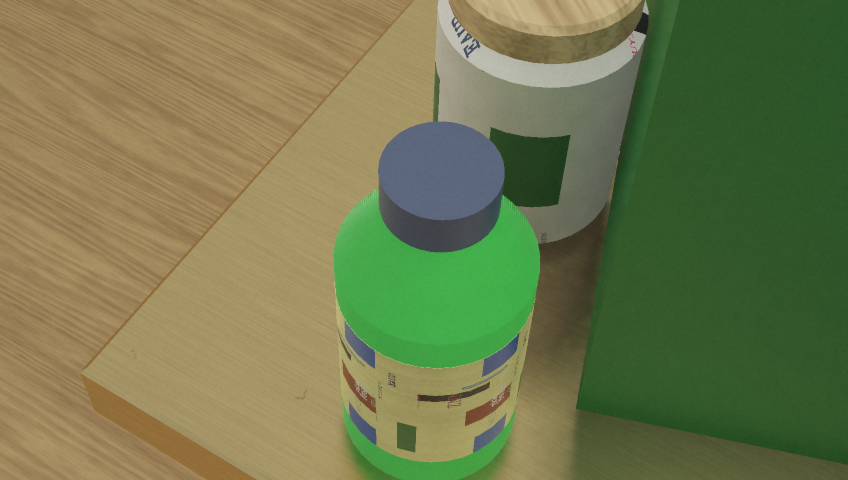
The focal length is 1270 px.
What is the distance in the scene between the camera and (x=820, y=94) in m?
0.266

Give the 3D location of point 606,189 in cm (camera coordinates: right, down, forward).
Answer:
(6.1, -1.7, 42.4)

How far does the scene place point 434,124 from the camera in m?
0.308

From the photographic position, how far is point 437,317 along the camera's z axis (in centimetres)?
31.0

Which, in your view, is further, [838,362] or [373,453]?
[373,453]

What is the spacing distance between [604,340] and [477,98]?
3.16 inches

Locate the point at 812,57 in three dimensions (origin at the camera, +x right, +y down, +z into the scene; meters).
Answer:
(0.079, -0.037, 0.258)

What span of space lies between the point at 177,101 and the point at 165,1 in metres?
0.191

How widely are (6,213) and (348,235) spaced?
1335 millimetres

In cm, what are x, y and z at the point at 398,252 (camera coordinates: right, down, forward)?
(-0.6, 0.3, 30.7)

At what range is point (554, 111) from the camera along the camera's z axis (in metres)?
0.370

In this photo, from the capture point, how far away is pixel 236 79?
170.1 centimetres

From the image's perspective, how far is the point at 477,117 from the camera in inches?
15.01

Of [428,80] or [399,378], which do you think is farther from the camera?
[428,80]

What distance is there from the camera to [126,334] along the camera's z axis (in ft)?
1.336

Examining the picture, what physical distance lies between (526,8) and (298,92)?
135.9 cm

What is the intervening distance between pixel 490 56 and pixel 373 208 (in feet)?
0.238

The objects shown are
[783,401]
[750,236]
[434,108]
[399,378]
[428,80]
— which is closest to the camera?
[750,236]

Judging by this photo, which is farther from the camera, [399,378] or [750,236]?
[399,378]

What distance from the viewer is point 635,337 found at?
14.00 inches

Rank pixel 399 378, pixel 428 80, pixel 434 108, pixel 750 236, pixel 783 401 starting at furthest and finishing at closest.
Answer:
pixel 428 80 > pixel 434 108 > pixel 783 401 > pixel 399 378 > pixel 750 236

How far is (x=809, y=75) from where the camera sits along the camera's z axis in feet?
0.861

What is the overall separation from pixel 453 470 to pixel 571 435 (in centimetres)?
4.1
